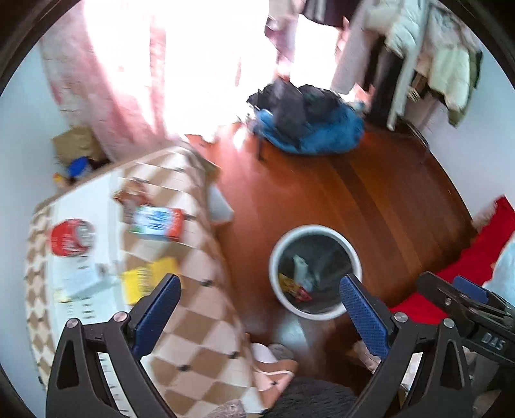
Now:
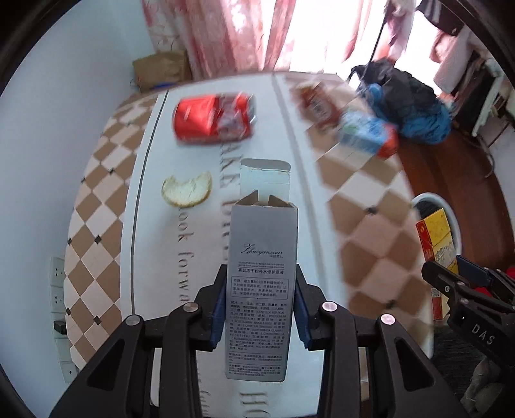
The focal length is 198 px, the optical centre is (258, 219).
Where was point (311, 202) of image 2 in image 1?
hidden
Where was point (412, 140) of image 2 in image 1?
[318, 155]
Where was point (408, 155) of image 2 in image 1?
[315, 173]
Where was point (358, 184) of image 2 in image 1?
hidden
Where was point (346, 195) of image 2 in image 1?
hidden
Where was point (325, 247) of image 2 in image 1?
hidden
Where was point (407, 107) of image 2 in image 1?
[303, 125]
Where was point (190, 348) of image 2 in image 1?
on the gripper
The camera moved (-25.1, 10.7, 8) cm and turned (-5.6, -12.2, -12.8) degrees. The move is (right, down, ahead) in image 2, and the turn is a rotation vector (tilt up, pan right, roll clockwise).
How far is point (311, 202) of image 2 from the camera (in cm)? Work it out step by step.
Same point in image 1: hidden, so can't triangulate
Depth ≈ 22.0 cm
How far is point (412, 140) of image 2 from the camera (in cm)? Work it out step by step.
Same point in image 1: (318, 155)
Lens distortion: too large to triangulate
Depth ≈ 81.5 cm
